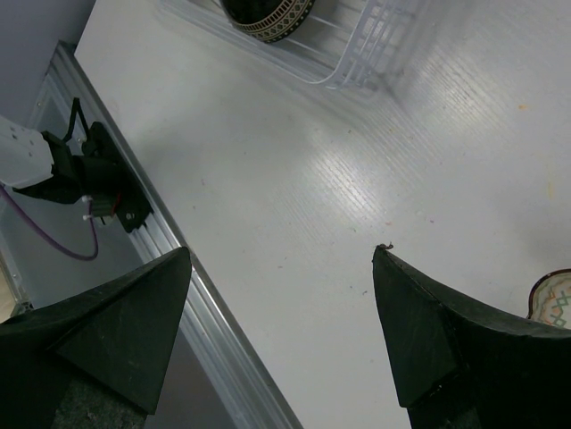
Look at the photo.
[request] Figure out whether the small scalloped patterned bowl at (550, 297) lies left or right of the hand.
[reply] right
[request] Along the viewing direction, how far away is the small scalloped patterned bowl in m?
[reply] 0.279 m
